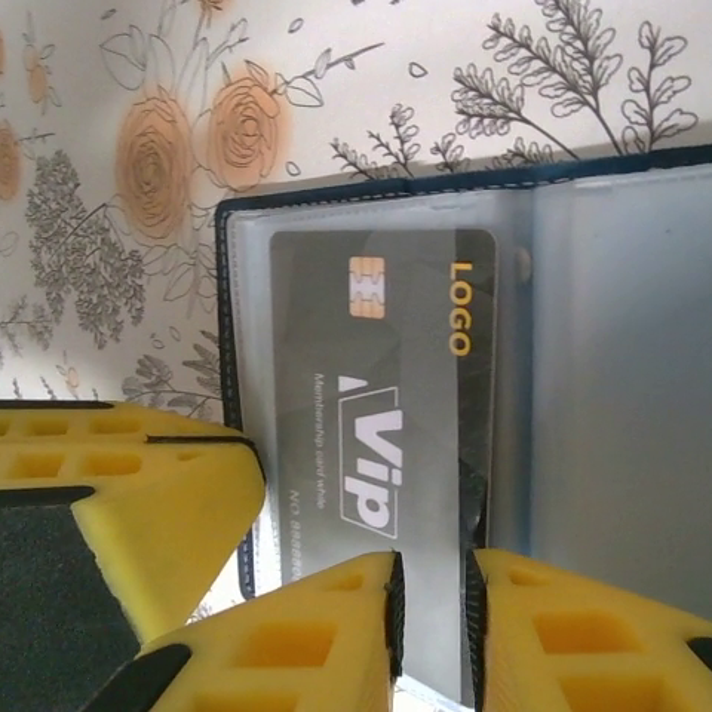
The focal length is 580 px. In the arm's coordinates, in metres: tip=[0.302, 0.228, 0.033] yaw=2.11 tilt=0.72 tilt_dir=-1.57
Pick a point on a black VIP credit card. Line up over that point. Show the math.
Black VIP credit card: at (383, 312)
Going straight down, the gripper lands at: (465, 557)
Gap right in the picture ≈ -0.016 m
Gap up in the picture ≈ 0.043 m
Picture right, in the arm's axes = (cos(yaw), sin(yaw)) = (cos(2.11), sin(2.11)) = (-0.513, 0.858)
Picture up, in the arm's axes = (-sin(yaw), cos(yaw)) = (-0.858, -0.513)
Move = gap right * picture right + gap up * picture up = -0.016 * (-0.513, 0.858) + 0.043 * (-0.858, -0.513) = (-0.029, -0.036) m
New position = tip + move = (0.302, 0.228) + (-0.029, -0.036) = (0.273, 0.192) m
Length of the move = sqrt((-0.029)^2 + (-0.036)^2) = 0.046 m
Lined up to begin with (within 0.02 m)? 0.046 >= 0.02, so no
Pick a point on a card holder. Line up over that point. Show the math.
Card holder: at (634, 258)
Going straight down, the gripper lands at: (465, 557)
Gap right in the picture ≈ 0.024 m
Gap up in the picture ≈ 0.051 m
Picture right, in the arm's axes = (cos(yaw), sin(yaw)) = (cos(2.11), sin(2.11)) = (-0.513, 0.858)
Picture up, in the arm's axes = (-sin(yaw), cos(yaw)) = (-0.858, -0.513)
Move = gap right * picture right + gap up * picture up = 0.024 * (-0.513, 0.858) + 0.051 * (-0.858, -0.513) = (-0.056, -0.006) m
New position = tip + move = (0.302, 0.228) + (-0.056, -0.006) = (0.246, 0.222) m
Length of the move = sqrt((-0.056)^2 + (-0.006)^2) = 0.056 m
Lined up to begin with (within 0.02 m)? 0.056 >= 0.02, so no
